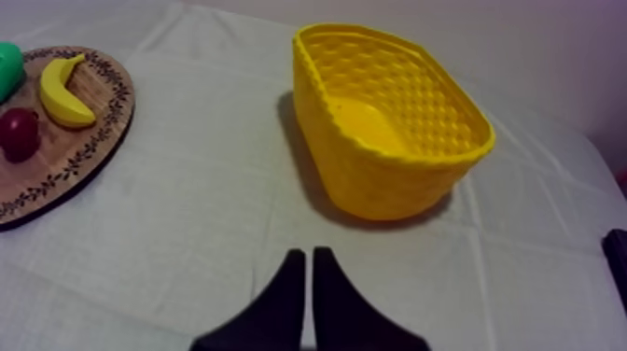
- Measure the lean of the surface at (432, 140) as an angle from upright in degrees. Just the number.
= 12
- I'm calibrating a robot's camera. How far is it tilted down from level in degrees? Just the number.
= 45
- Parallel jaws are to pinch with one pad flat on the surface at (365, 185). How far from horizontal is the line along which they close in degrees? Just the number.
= 10
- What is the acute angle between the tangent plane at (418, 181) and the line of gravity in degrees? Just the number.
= 5
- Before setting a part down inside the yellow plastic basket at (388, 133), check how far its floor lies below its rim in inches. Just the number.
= 4
